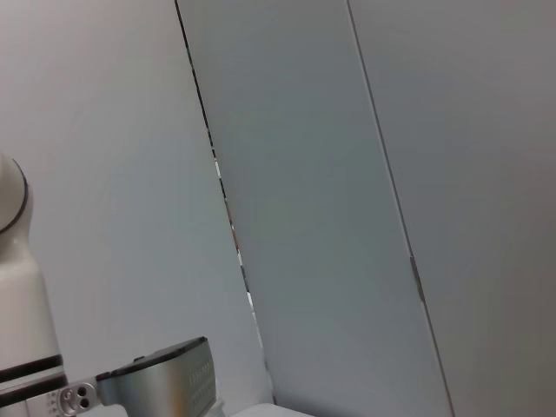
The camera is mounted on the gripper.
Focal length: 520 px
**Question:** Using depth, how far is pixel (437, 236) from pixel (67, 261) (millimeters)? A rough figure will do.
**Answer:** 513

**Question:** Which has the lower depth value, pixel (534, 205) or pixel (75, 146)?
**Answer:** pixel (534, 205)

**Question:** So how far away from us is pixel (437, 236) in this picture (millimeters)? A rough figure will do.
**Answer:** 520

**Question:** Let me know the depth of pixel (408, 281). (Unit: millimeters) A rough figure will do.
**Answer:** 565

